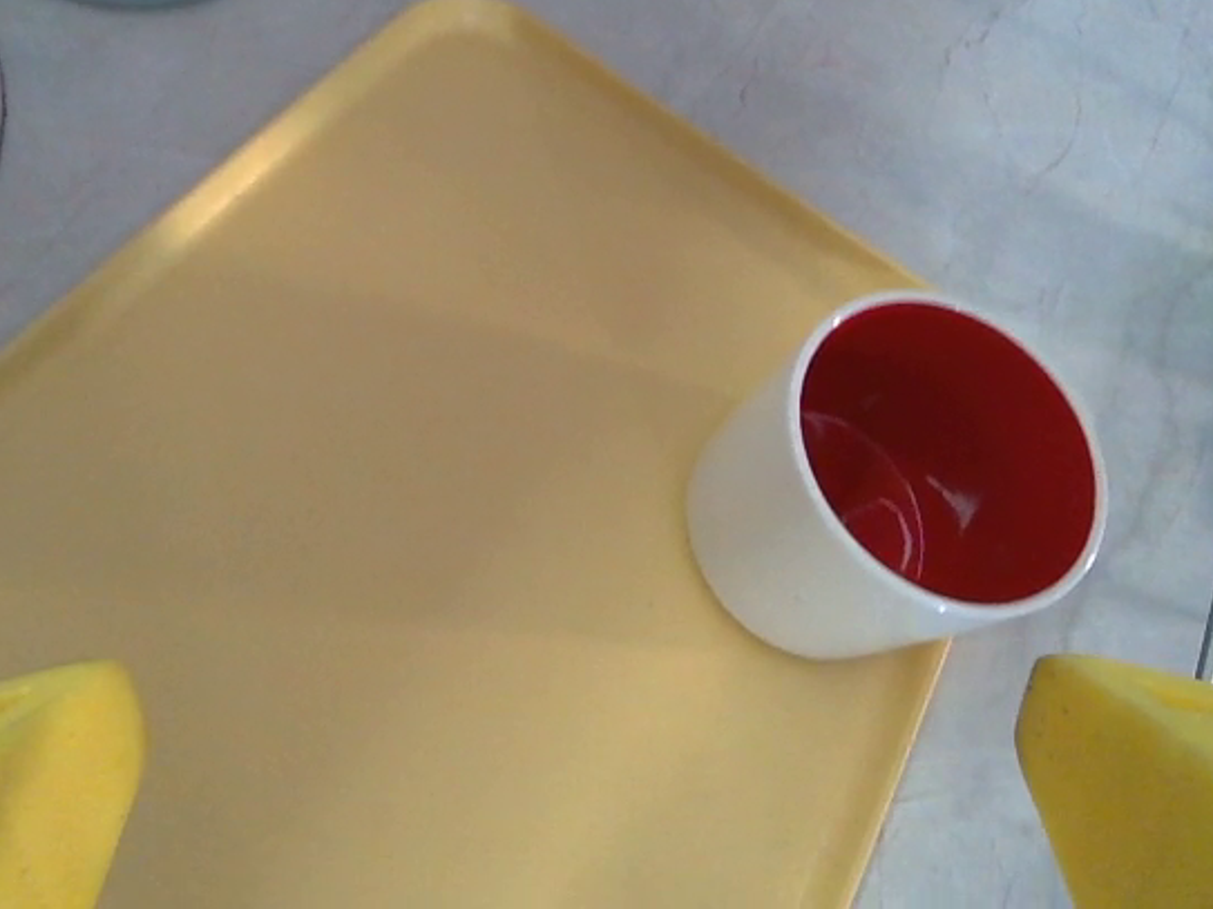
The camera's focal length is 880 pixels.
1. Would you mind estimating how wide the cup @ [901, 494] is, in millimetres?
75 mm
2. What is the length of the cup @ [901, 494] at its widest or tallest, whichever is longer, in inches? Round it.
4 in
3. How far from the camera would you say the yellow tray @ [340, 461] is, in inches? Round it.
10 in
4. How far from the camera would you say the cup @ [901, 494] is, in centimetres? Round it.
28 cm
